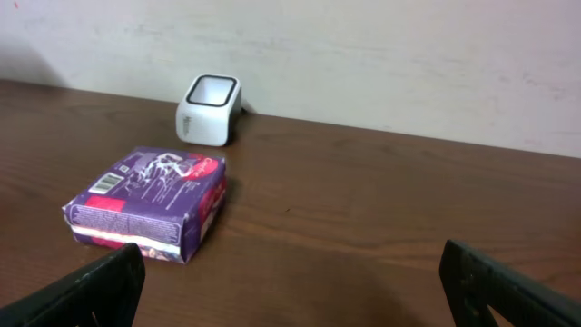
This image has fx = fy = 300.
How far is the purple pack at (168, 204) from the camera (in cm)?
28.2
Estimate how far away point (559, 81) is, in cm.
48.3
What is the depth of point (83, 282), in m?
0.070
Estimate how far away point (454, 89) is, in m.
0.518
